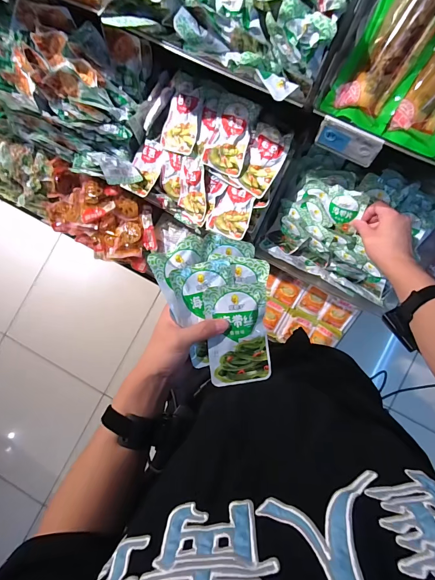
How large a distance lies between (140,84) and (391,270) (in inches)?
21.95

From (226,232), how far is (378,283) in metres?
0.32

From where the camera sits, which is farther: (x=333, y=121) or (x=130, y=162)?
(x=130, y=162)

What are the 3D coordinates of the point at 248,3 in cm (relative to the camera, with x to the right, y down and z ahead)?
(3.6, -32.5, 36.1)

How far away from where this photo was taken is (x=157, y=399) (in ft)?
1.24

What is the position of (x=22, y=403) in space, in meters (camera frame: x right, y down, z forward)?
(-1.079, 0.630, 1.762)

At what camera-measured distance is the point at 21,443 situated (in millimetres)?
1755

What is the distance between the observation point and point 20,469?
173.3 centimetres

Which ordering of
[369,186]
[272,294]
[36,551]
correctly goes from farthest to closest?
[272,294] → [369,186] → [36,551]

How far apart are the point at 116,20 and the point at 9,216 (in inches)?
78.48

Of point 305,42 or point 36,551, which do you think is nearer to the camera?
point 36,551

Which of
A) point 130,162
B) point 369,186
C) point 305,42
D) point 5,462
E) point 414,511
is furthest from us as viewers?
point 5,462

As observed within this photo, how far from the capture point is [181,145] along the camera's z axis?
22.90 inches

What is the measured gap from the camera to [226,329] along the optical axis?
0.37 m

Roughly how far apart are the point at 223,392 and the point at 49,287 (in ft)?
5.36

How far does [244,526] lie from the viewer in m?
0.21

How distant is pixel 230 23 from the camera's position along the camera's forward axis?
0.38 m

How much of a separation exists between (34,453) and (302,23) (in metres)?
2.17

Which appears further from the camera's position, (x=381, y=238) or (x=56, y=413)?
(x=56, y=413)

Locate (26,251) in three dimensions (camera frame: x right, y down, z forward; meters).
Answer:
(-1.268, -0.252, 2.137)

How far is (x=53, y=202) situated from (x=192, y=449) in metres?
0.85

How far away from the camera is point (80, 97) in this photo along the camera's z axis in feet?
1.94

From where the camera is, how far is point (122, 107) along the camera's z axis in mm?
601
